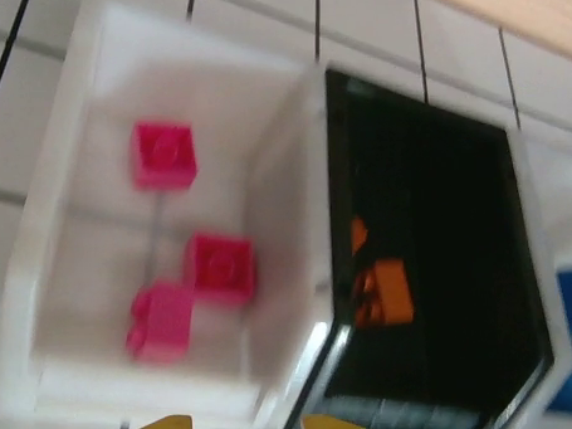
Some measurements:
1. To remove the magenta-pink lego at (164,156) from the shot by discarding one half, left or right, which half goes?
left
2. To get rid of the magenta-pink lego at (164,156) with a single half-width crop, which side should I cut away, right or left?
left
